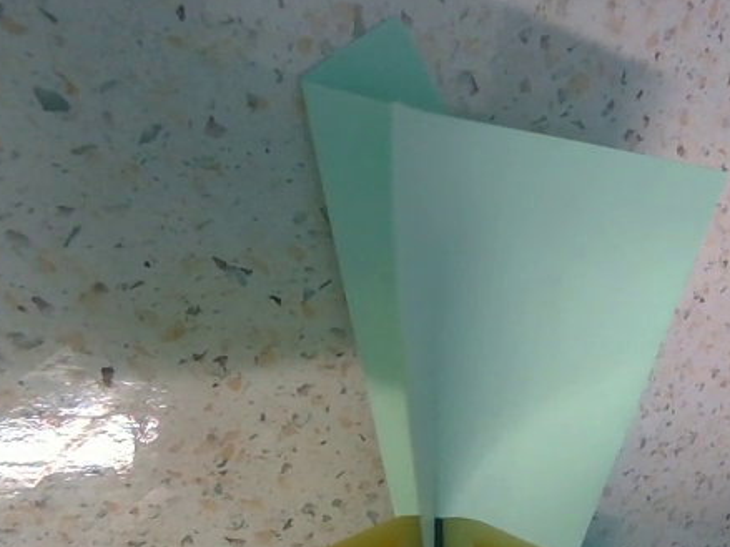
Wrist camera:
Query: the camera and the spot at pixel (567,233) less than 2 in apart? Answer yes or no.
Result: No
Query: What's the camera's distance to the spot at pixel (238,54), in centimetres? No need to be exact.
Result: 10 cm
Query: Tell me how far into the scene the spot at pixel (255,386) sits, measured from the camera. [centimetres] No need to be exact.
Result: 12 cm
